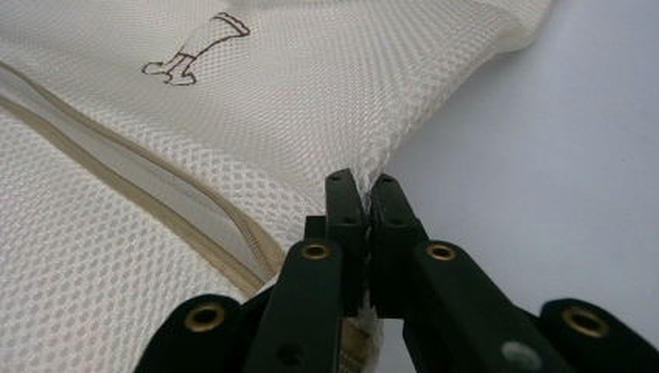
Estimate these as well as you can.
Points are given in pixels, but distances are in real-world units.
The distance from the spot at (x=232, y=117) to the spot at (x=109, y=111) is 59 mm.
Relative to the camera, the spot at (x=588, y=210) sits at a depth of 164 mm.
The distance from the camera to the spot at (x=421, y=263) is 67 mm.
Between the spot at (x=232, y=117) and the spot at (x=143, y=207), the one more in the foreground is the spot at (x=143, y=207).
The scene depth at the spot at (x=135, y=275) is 114 mm.
